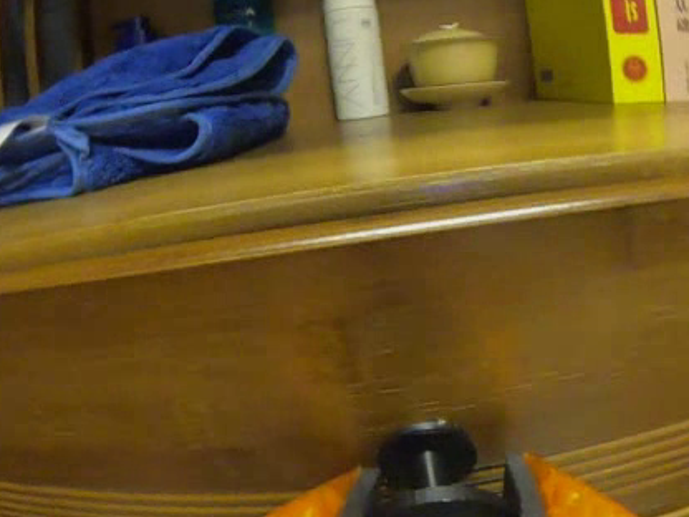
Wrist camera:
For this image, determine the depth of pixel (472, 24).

Maybe 460 millimeters.

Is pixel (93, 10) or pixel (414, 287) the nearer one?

pixel (414, 287)

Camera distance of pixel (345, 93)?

I'd estimate 452 millimeters.

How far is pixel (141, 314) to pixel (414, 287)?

It's about 78 millimeters.

